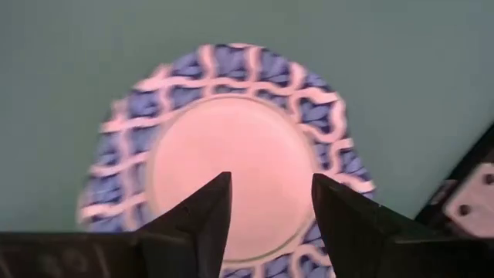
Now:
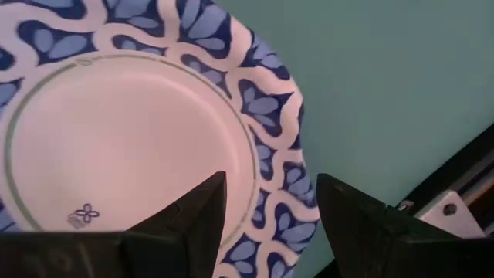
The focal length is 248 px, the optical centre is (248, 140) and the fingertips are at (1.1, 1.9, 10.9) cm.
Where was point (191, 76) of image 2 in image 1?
[259, 104]
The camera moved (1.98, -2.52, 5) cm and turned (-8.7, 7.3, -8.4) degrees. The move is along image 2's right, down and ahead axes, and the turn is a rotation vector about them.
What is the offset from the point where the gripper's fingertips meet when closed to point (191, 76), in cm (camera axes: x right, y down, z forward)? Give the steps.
Same point in image 1: (259, 104)
Lens distortion: small
With the camera's turn undone = (259, 104) rotated by (8.7, -7.3, 8.4) degrees = (235, 64)
Disparity in x = 235 - 191 = 44 px
Pixels from centre = 235 - 248 = -13 px
Depth = (focal length × move right - pixels from centre × move ahead) / disparity = (248 × 1.98 - (-13) × 5) / 44 = (491.04 - (-65)) / 44 = 556.04 / 44 = 12.6 cm
Right of the camera = (x - centre x) × depth / focal length = (191 - 248) × 12.6 / 248 = -2.9 cm
Down from the camera = (y - centre y) × depth / focal length = (76 - 140) × 12.6 / 248 = -3.3 cm
From the fingertips = (right, down, depth) - fingertips = (-2.9, -3.3, 12.6) - (1.1, 1.9, 10.9) = (-4.0, -5.2, 1.7) cm
Between the fingers? no
